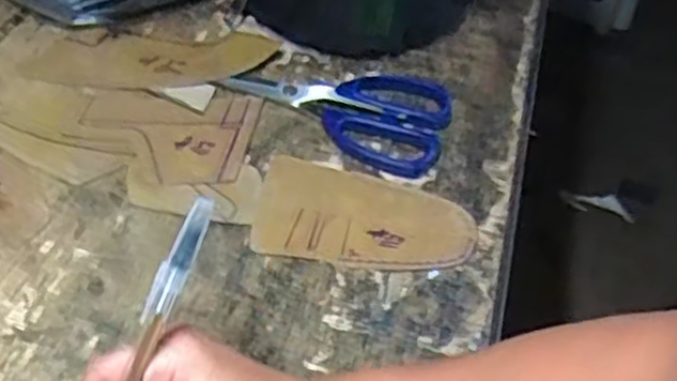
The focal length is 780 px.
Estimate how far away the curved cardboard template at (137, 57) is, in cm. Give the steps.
Opposite edges: (26, 62), (278, 54)
Physical span: about 17.9 cm
Apparent span = sqrt((278 - 26)^2 + (62 - 54)^2) = 252 px
Depth = focal length * physical span / apparent span = 780 * 17.9 / 252 = 55.4 cm
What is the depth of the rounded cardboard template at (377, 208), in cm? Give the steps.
Opposite edges: (256, 199), (474, 249)
Physical span: about 13.8 cm
Apparent span = sqrt((474 - 256)^2 + (249 - 199)^2) = 224 px
Depth = focal length * physical span / apparent span = 780 * 13.8 / 224 = 48.1 cm
